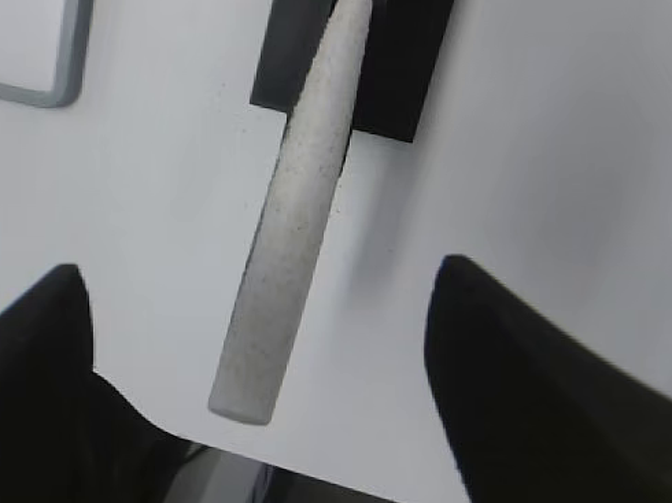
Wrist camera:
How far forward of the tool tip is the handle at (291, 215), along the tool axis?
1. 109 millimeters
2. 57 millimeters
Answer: 2. 57 millimeters
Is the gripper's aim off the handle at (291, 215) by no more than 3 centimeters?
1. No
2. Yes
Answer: 2. Yes
